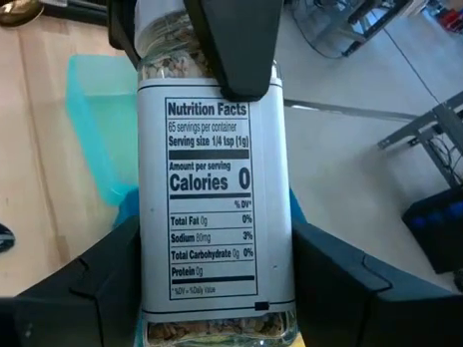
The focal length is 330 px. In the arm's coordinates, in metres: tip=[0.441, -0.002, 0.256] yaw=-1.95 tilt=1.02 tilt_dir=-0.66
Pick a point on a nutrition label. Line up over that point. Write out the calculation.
Nutrition label: pixel (211, 200)
Going straight down, the gripper lands at: (218, 233)
Gap right in the picture ≈ -0.014 m
Gap up in the picture ≈ -0.001 m
Picture right, in the arm's axes = (cos(yaw), sin(yaw)) = (cos(-1.95), sin(-1.95)) = (-0.370, -0.929)
Picture up, in the arm's axes = (-sin(yaw), cos(yaw)) = (0.929, -0.370)
Move = gap right × picture right + gap up × picture up = -0.014 × (-0.370, -0.929) + (-0.001) × (0.929, -0.370) = (0.004, 0.013) m
New position = tip + move = (0.441, -0.002) + (0.004, 0.013) = (0.445, 0.011) m
Length of the move = √(0.004² + 0.013²) = 0.014 m
Already lined up (within 0.02 m)? 0.014 < 0.02, so yes
